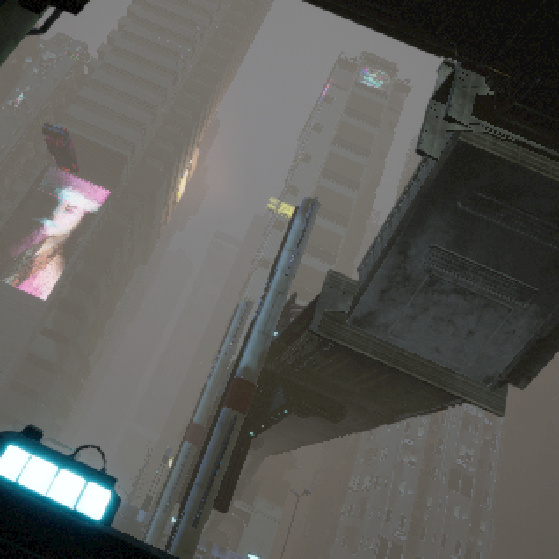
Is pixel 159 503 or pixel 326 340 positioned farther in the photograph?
pixel 159 503

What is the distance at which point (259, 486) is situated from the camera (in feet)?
213

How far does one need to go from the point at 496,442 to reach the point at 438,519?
11776 mm

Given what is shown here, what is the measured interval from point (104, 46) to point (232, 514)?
198 ft

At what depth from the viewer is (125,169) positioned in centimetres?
6286

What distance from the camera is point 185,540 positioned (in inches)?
725

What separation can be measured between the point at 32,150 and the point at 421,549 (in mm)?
66004

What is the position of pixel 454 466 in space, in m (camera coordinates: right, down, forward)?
(18.16, 19.26, 65.47)

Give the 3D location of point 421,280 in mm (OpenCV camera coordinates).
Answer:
(3523, -73, 14827)

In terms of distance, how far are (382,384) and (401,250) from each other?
582 centimetres

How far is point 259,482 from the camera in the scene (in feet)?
214

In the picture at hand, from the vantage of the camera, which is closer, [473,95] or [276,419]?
[473,95]

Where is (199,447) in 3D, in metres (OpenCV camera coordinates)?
(-4.75, 9.39, 33.73)

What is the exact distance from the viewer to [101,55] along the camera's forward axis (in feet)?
240

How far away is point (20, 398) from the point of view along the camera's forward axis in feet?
185

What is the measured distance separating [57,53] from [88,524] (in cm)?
7618

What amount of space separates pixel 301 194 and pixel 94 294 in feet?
104

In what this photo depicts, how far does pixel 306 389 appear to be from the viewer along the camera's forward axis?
2178 centimetres

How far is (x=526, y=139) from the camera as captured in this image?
12933mm

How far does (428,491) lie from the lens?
215 ft

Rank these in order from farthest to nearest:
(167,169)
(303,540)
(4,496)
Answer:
(303,540), (167,169), (4,496)

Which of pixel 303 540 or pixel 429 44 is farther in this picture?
pixel 303 540

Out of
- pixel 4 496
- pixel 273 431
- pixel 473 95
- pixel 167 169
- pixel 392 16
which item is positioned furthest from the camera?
pixel 167 169
